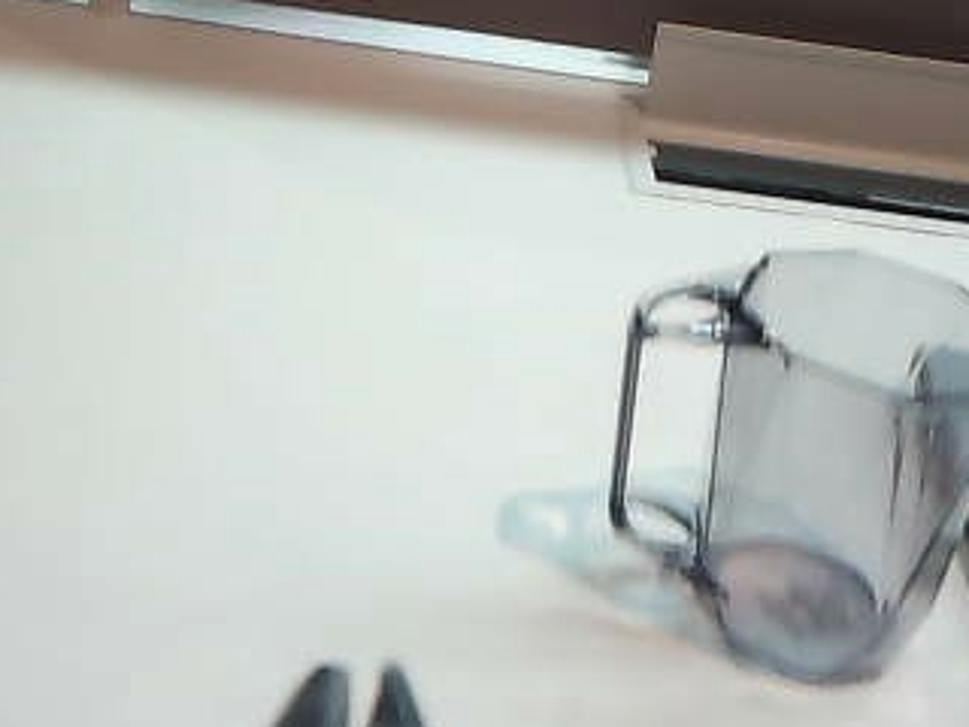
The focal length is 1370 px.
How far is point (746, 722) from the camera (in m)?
0.38
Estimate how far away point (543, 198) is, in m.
0.66
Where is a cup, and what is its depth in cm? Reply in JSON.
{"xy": [840, 464], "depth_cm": 36.3}
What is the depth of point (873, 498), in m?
0.36
